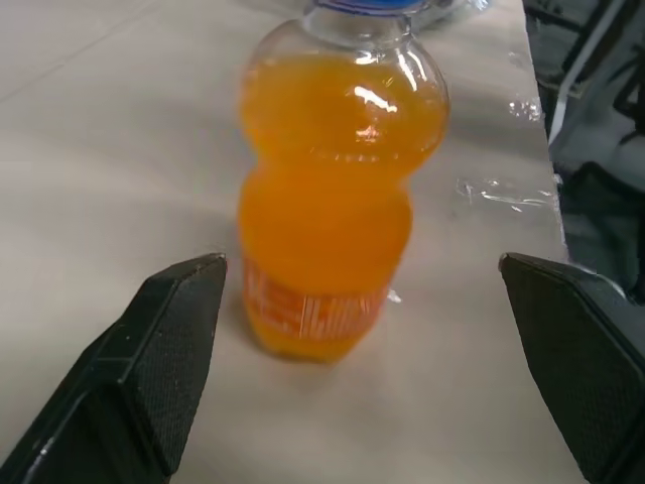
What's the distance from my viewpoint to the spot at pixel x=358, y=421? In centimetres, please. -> I'd estimate 13 cm.
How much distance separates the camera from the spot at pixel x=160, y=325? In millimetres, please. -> Estimated at 65 mm.
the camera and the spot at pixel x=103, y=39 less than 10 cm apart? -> No.
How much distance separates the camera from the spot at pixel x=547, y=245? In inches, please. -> The depth is 8 in.
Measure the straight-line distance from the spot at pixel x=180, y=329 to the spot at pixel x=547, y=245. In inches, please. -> I'd say 8 in.
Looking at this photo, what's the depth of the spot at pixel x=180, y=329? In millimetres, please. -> Depth: 72 mm.
